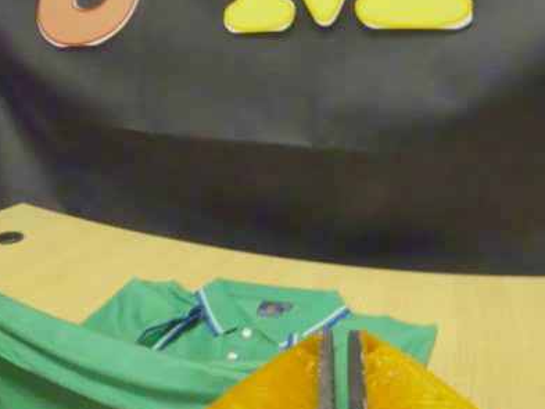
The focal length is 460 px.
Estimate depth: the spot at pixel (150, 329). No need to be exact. 43 centimetres
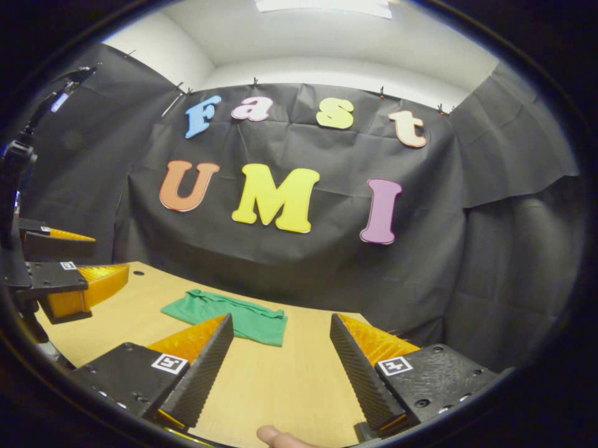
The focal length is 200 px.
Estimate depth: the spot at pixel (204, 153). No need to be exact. 92 centimetres
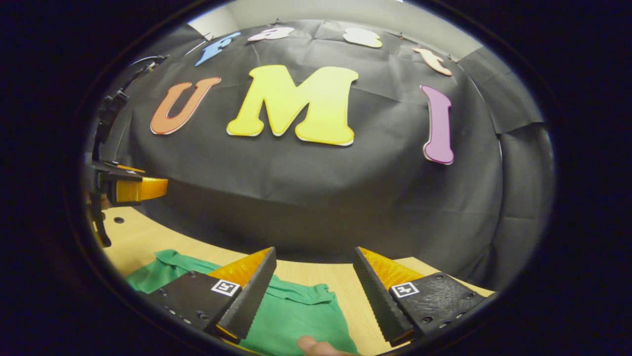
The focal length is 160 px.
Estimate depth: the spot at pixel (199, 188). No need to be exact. 34 centimetres
